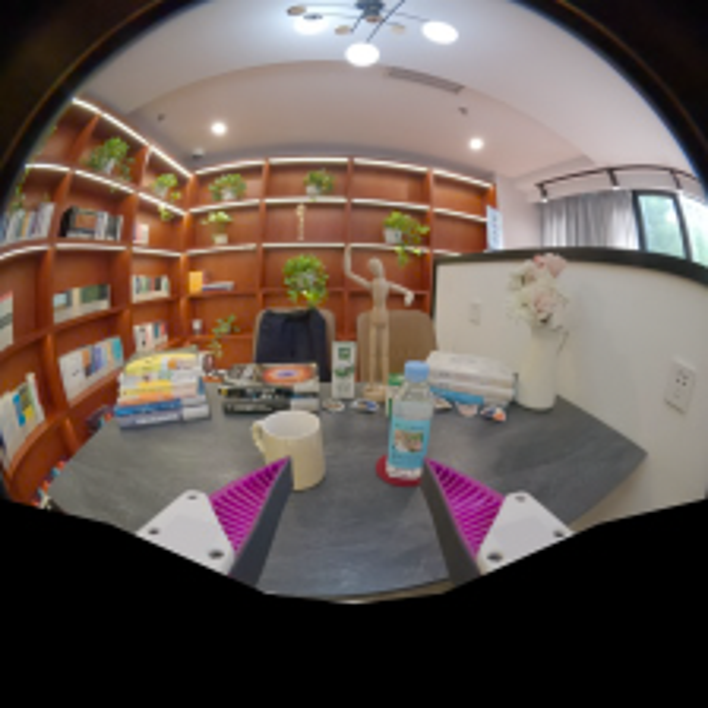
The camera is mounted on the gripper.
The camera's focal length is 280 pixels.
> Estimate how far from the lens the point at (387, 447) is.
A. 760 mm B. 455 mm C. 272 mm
B
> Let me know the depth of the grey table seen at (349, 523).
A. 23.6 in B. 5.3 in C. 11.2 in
C
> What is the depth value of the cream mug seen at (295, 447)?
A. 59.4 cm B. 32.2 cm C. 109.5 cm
B
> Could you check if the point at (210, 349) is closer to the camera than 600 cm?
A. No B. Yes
B
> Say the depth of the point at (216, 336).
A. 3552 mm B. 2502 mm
B
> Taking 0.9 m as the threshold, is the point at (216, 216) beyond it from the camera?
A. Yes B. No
A
